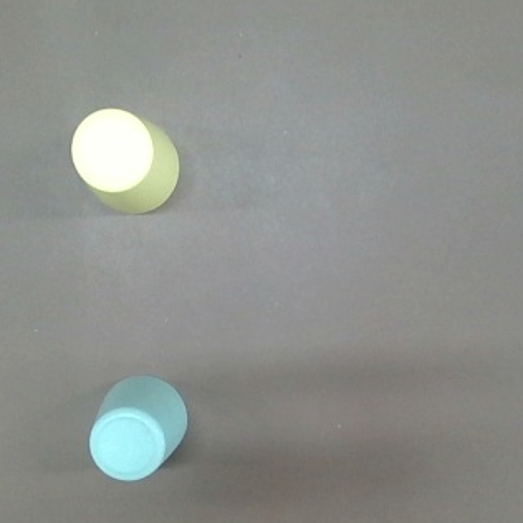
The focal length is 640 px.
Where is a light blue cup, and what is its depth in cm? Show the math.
Position in the image: (141, 422)
Endpoints: (99, 409), (176, 448)
Apparent span = √((176 - 99)² + (448 - 409)²) = 86 px
Real span ≈ 6.6 cm
Distance = focal length · real span / apparent span = 640 · 6.6 / 86 = 49.1 cm
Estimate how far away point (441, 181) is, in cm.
52.4
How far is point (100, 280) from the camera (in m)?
0.536
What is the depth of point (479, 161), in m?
0.522
